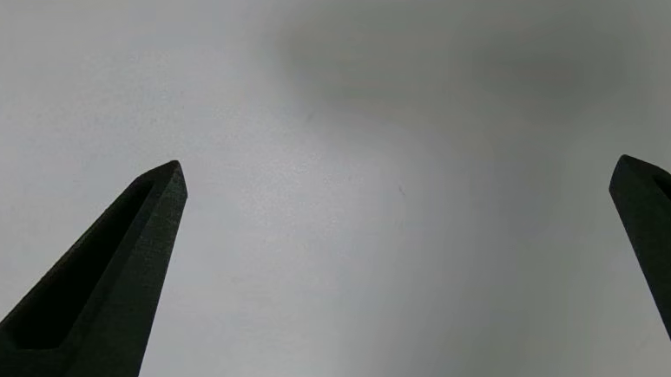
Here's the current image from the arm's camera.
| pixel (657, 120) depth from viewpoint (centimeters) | 20 |
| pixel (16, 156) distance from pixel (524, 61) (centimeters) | 19 |
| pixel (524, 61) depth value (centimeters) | 20 |
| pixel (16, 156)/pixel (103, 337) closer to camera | pixel (103, 337) |
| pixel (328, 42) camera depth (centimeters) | 20 |
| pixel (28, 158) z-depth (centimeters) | 22 |
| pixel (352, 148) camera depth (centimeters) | 21 |
